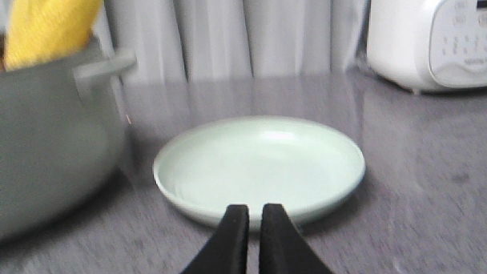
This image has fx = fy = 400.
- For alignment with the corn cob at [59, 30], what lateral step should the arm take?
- Left 16.8 cm.
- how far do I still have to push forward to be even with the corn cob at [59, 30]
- 26.0 cm.
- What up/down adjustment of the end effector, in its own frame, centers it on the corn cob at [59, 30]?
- Up 3.1 cm.
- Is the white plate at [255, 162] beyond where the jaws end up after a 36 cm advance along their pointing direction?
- No.
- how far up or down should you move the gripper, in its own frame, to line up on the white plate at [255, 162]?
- Down 10.8 cm.
